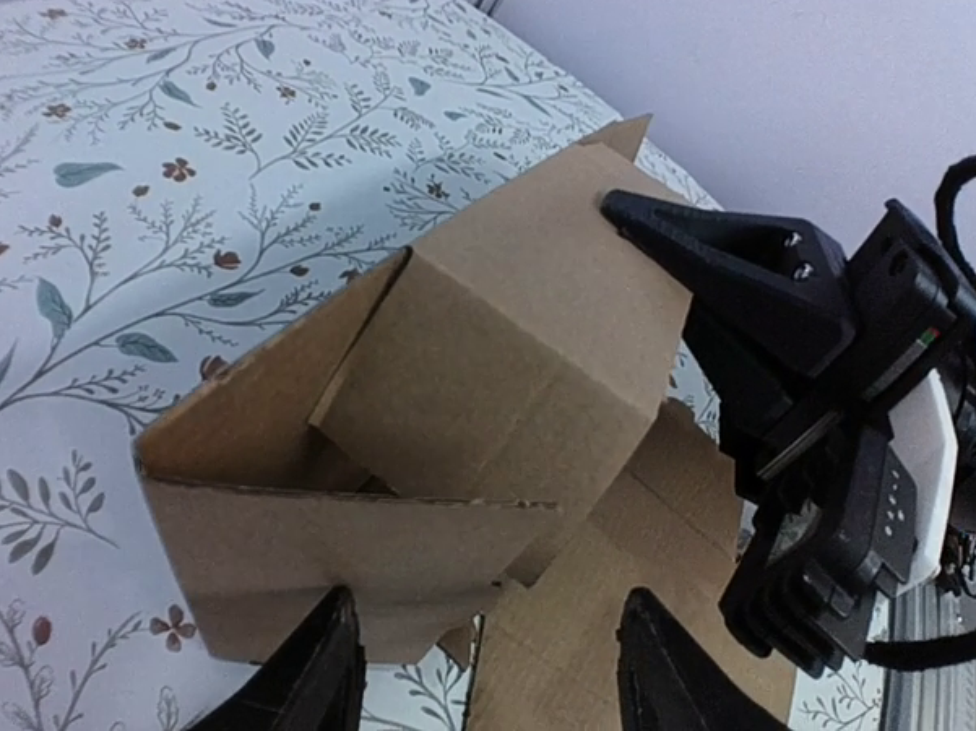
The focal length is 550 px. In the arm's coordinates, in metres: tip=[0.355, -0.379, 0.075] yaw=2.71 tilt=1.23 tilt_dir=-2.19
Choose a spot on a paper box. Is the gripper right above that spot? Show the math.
Paper box: at (484, 374)
Where the gripper would land: (405, 652)
Gap right in the picture ≈ -0.012 m (as if seen from straight overhead; perspective puts the point's pixel right of the landing spot)
Gap up in the picture ≈ 0.041 m
Picture right, in the arm's axes = (cos(yaw), sin(yaw)) = (cos(2.71), sin(2.71)) = (-0.908, 0.418)
Picture up, in the arm's axes = (-sin(yaw), cos(yaw)) = (-0.418, -0.908)
Move = gap right * picture right + gap up * picture up = -0.012 * (-0.908, 0.418) + 0.041 * (-0.418, -0.908) = (-0.006, -0.042) m
Target = tip + move = (0.355, -0.379) + (-0.006, -0.042) = (0.349, -0.421) m
Distance to move = sqrt((-0.006)^2 + (-0.042)^2) = 0.042 m
Lined up (within 0.02 m)? 0.042 >= 0.02, so no
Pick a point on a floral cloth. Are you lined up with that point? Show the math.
Floral cloth: at (203, 153)
Where the gripper would land: (405, 652)
Gap right in the picture ≈ -0.120 m
Gap up in the picture ≈ 0.199 m
Picture right, in the arm's axes = (cos(yaw), sin(yaw)) = (cos(2.71), sin(2.71)) = (-0.908, 0.418)
Picture up, in the arm's axes = (-sin(yaw), cos(yaw)) = (-0.418, -0.908)
Move = gap right * picture right + gap up * picture up = -0.120 * (-0.908, 0.418) + 0.199 * (-0.418, -0.908) = (0.026, -0.231) m
Target = tip + move = (0.355, -0.379) + (0.026, -0.231) = (0.381, -0.610) m
Distance to move = sqrt(0.026^2 + (-0.231)^2) = 0.232 m
Lined up (within 0.02 m)? 0.232 >= 0.02, so no
